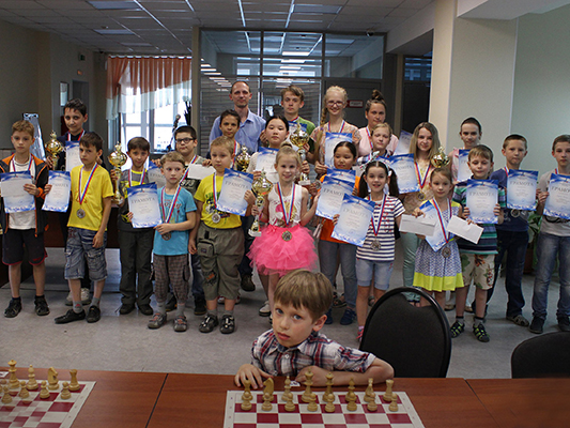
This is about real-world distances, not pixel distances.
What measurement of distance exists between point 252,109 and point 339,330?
255 inches

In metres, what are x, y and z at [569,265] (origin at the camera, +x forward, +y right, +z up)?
(3.65, 2.11, -0.38)

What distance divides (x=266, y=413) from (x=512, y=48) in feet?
19.7

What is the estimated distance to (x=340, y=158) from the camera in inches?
135

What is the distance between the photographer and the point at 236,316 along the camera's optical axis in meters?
3.93

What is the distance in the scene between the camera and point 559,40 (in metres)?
6.22

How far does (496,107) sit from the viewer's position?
6.01m

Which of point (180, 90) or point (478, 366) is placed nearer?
point (478, 366)

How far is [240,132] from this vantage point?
4231 millimetres

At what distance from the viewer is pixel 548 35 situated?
20.4 ft

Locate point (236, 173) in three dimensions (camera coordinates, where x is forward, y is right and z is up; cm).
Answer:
(329, -32, 27)

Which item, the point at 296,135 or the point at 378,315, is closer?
the point at 378,315

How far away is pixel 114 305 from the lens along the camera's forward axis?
160 inches

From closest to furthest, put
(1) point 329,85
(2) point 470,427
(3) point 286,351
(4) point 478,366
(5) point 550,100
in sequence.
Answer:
(2) point 470,427 < (3) point 286,351 < (4) point 478,366 < (5) point 550,100 < (1) point 329,85

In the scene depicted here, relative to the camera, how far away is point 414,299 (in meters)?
1.72

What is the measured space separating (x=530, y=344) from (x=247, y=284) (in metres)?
3.26

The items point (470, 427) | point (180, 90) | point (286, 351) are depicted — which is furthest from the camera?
point (180, 90)

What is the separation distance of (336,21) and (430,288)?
20.2 feet

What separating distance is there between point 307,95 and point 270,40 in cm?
123

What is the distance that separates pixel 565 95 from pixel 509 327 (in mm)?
3896

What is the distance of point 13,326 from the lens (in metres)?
3.56

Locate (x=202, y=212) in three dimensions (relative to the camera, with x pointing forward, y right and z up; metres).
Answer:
(3.54, -0.59, 0.01)
